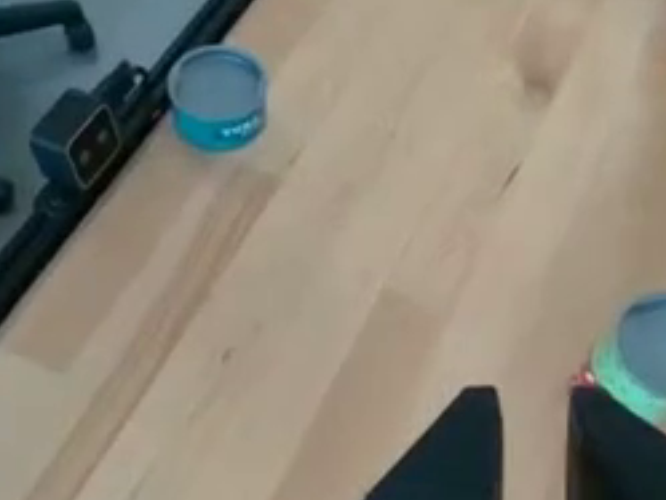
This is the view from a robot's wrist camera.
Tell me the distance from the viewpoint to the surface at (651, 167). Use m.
0.617 m
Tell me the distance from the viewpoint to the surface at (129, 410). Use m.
0.512 m
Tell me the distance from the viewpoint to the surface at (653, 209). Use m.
0.599 m
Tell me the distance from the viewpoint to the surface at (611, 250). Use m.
0.581 m
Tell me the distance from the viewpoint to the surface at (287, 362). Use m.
0.530 m
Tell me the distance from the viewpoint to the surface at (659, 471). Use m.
0.075 m
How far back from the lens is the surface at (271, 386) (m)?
0.523 m
